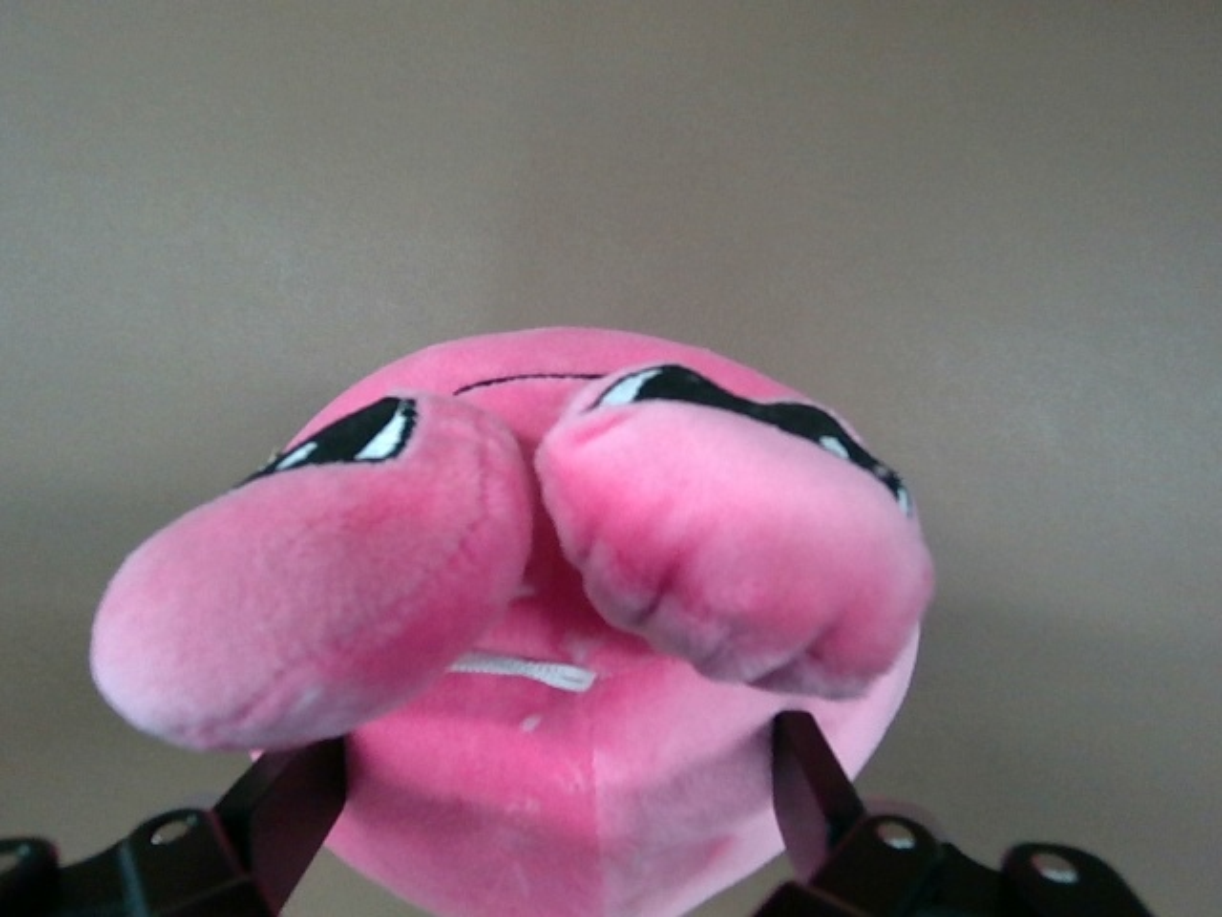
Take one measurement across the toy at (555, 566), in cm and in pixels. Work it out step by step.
True size ≈ 13.9 cm
Opposite edges: (359, 870), (698, 347)
Apparent size = √((698 - 359)² + (870 - 347)²) = 623 px
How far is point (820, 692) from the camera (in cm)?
9.8
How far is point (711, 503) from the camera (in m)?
0.09
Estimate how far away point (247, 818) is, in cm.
11.3
